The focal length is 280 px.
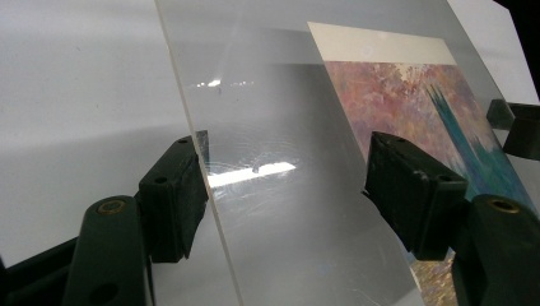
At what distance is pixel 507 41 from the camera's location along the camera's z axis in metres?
0.368

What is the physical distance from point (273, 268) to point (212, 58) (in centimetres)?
9.8

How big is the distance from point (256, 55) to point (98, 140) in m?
0.085

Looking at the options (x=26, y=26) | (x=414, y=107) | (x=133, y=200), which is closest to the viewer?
(x=133, y=200)

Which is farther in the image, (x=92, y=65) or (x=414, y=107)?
(x=414, y=107)

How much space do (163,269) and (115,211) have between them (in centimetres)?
4.7

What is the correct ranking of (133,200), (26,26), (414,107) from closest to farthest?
(133,200) < (26,26) < (414,107)

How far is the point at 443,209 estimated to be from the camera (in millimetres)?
69

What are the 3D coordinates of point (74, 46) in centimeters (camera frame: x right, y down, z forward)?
(-7.3, -4.0, 10.2)

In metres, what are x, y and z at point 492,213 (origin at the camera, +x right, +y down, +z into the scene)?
(0.051, 0.014, 0.063)

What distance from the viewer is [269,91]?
5.62 inches

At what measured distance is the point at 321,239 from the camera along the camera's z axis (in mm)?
123

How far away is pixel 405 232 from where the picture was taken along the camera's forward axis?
8.0 centimetres

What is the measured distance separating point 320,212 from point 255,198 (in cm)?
3.4

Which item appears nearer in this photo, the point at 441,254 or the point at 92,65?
the point at 441,254

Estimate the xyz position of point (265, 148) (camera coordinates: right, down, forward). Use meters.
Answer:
(-0.002, -0.002, 0.122)

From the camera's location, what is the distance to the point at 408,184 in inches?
3.06

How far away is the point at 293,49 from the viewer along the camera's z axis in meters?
0.159

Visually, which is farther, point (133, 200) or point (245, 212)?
point (245, 212)

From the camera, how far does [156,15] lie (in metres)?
0.121

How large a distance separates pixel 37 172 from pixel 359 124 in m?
0.113

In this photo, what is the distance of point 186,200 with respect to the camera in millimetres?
76

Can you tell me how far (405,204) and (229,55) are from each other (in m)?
0.103
